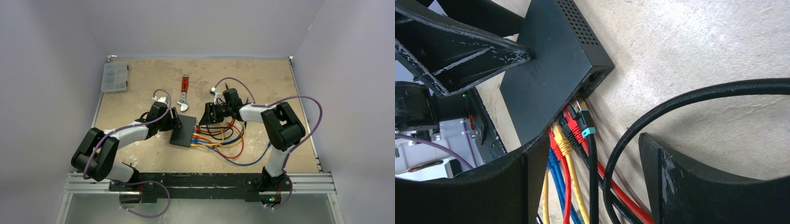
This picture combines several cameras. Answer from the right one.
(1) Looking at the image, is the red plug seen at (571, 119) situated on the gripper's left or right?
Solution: Left.
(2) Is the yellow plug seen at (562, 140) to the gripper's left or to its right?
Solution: Left.
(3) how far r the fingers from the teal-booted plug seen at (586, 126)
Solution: 2.5 cm.
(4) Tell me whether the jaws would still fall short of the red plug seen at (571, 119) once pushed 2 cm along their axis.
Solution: Yep.
